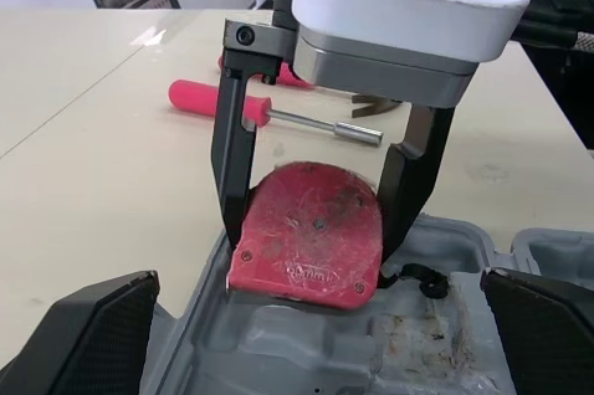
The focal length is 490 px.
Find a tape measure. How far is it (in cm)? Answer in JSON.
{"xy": [308, 234], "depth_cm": 19.1}
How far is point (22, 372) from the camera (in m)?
0.062
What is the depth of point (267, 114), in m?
0.368
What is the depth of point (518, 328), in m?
0.089
